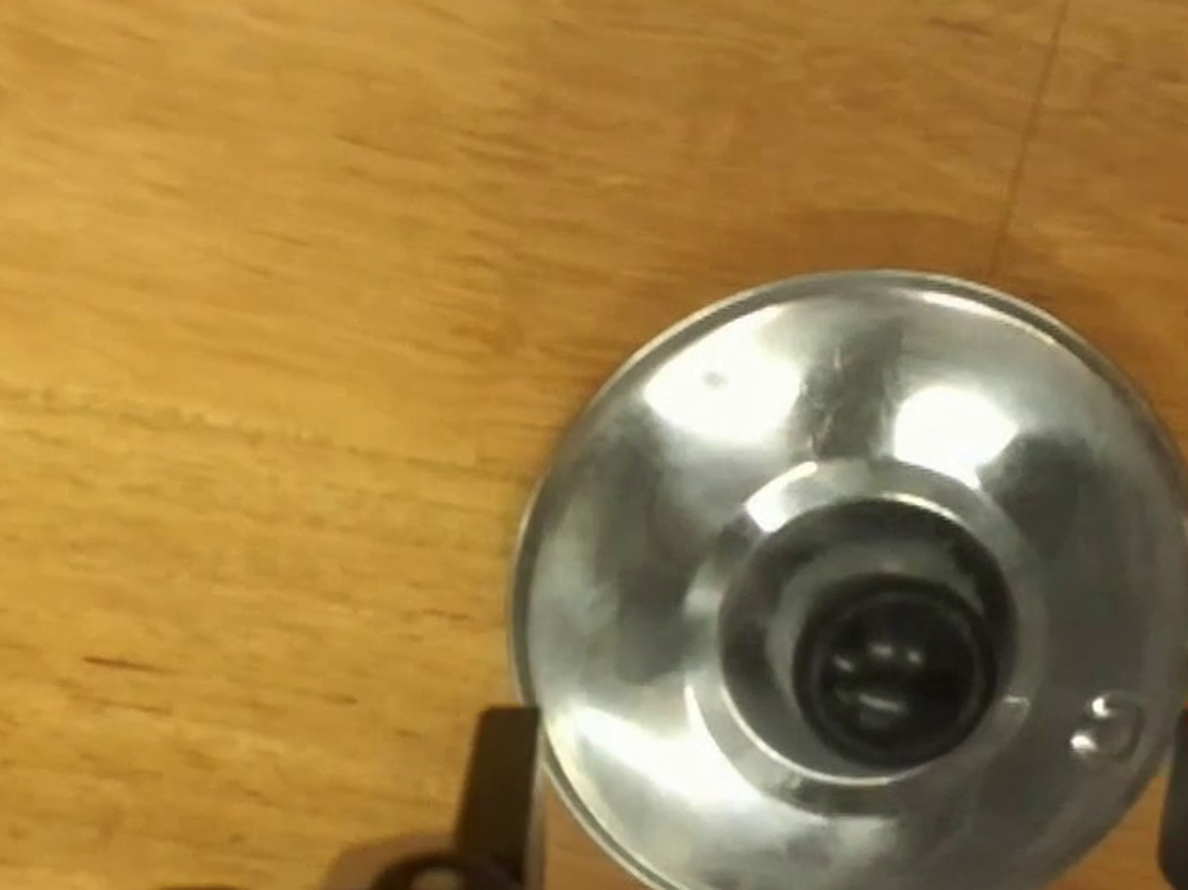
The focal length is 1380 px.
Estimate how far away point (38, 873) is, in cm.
20.8
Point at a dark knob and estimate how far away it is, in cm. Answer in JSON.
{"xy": [891, 651], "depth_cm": 17.3}
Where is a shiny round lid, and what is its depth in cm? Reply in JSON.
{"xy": [858, 585], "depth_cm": 17.5}
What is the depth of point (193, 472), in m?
0.192
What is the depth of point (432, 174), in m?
0.181
